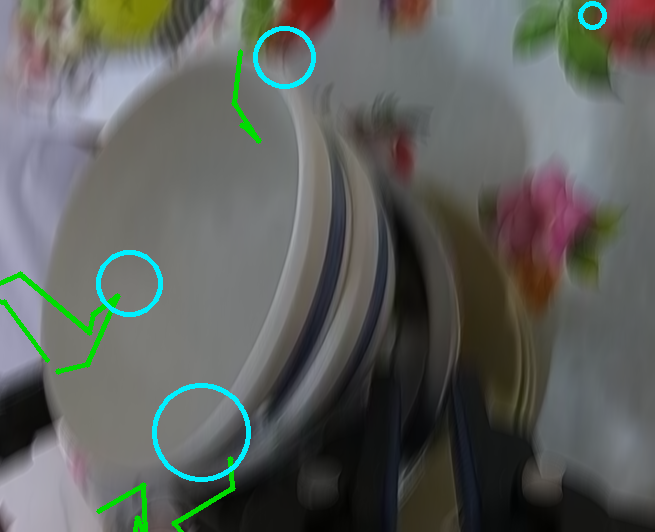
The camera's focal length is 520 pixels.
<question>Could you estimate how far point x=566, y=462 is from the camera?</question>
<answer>0.143 m</answer>
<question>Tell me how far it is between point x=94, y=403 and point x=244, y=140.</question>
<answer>0.088 m</answer>
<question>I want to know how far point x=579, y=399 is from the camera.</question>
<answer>0.147 m</answer>
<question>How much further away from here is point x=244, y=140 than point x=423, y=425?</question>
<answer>0.032 m</answer>
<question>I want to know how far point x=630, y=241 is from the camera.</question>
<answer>0.153 m</answer>
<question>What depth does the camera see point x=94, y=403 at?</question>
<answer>0.135 m</answer>
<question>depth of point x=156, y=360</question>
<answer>0.152 m</answer>
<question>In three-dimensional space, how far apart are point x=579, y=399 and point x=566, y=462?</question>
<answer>0.021 m</answer>
